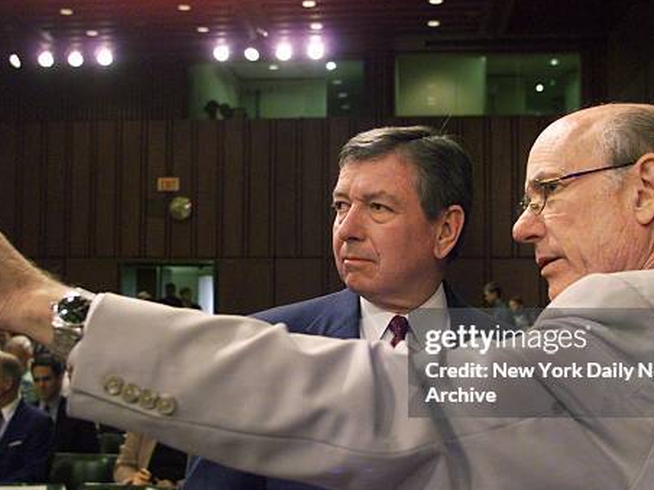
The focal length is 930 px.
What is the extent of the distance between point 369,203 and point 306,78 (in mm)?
10728

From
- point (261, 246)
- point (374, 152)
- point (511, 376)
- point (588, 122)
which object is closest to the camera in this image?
point (511, 376)

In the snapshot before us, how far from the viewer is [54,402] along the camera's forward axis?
17.1ft

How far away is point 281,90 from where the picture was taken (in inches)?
492

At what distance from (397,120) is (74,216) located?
4.20 meters

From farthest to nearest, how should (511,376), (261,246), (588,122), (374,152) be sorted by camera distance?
1. (261,246)
2. (374,152)
3. (588,122)
4. (511,376)

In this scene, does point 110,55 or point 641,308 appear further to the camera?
point 110,55

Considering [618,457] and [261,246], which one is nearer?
[618,457]

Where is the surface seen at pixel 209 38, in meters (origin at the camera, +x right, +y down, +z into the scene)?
(-1.43, -2.50, 11.28)

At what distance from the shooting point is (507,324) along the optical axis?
1107mm

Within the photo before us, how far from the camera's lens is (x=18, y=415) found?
15.2 feet

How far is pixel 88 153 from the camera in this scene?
1177 cm

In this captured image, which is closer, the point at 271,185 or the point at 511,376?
the point at 511,376

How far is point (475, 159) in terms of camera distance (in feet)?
36.6

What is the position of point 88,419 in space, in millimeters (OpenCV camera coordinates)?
(-204, 150, 794)

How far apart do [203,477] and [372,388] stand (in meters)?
0.89

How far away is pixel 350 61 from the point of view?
1198cm

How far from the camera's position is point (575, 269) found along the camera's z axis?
1143 millimetres

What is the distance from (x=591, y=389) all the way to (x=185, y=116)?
11.8 meters

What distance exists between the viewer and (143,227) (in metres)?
11.6

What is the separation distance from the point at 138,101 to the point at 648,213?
12.0 m

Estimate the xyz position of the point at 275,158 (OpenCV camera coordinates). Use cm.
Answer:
(-64, -107, 1151)

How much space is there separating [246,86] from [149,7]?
2.85 metres
